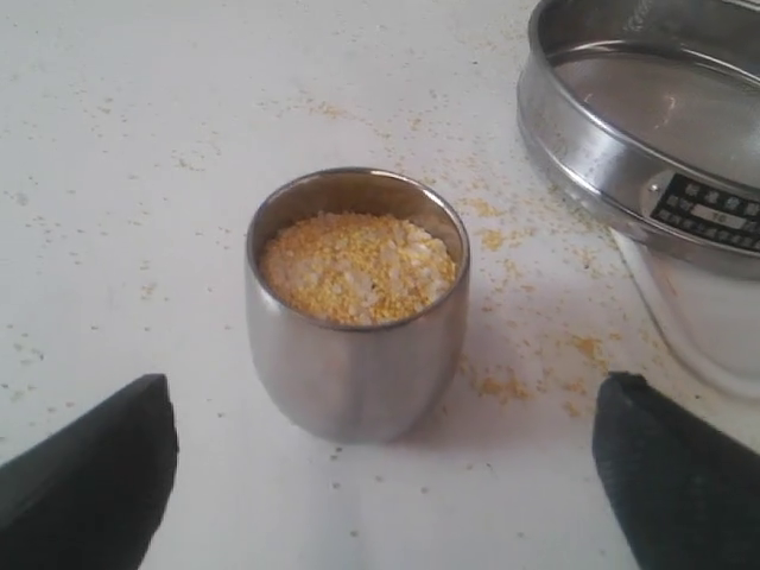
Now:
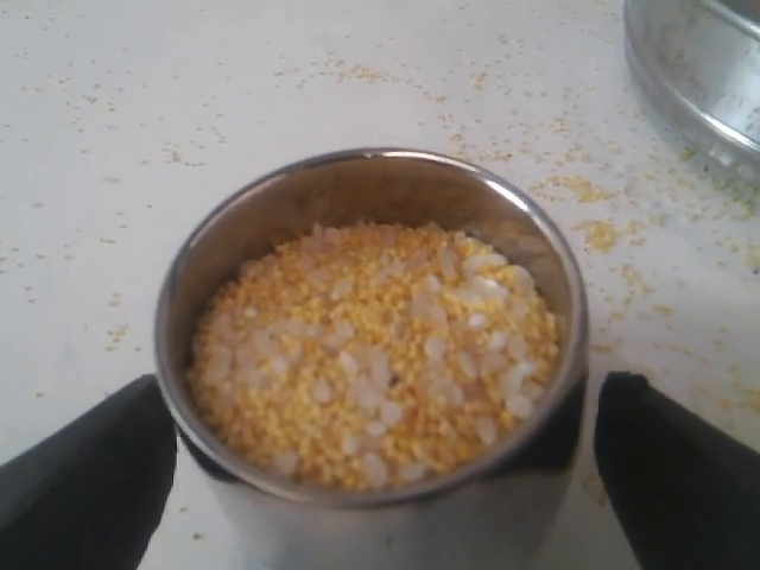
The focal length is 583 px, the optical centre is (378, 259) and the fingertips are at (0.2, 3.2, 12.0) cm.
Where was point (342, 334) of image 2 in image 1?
[344, 265]
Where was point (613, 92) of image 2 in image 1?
[508, 141]
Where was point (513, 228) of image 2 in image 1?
[436, 219]
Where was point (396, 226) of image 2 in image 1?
[367, 215]
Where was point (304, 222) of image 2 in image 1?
[313, 209]
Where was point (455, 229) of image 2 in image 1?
[403, 218]
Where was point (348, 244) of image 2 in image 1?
[340, 222]
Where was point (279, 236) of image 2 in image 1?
[298, 216]
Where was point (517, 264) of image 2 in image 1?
[437, 238]
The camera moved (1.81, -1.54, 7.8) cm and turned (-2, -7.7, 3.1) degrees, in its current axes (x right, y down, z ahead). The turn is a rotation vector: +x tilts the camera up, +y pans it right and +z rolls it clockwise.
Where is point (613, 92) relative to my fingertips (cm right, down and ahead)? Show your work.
Match in image 1: (508, 141)
Lens distortion: small, but the point shifts too little to triangulate reliably
Estimated depth ≈ 24.4 cm
Right of the camera ≈ 9.7 cm
Down from the camera ≈ -6.9 cm
From the fingertips = (right, down, depth) − fingertips = (9.7, -6.9, 24.4) − (0.2, 3.2, 12.0) = (9.5, -10.1, 12.4) cm
Would the fingertips close on that exact spot? no
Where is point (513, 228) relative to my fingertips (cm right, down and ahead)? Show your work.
Match in image 1: (436, 219)
Lens distortion: small
Corrected for the turn = (436, 219) rotated by (2, 7.7, -3.1) degrees = (514, 192)
Parallax in y = 192 − 228 = -36 px
Pixels from centre = 192 − 259 = -67 px
Depth = (focal length × move down − pixels from centre × move ahead) / parallax = (583 × (-1.54) − (-67) × 7.8) / (-36) = (-897.82 − (-522.6)) / (-36) = -375.22 / (-36) = 10.4 cm
Right of the camera = (x − centre x) × depth / focal length = (513 − 378) × 10.4 / 583 = 2.4 cm
Down from the camera = (y − centre y) × depth / focal length = (228 − 259) × 10.4 / 583 = -0.6 cm
From the fingertips = (right, down, depth) − fingertips = (2.4, -0.6, 10.4) − (0.2, 3.2, 12.0) = (2.2, -3.8, -1.6) cm
Would the fingertips close on that exact spot? no
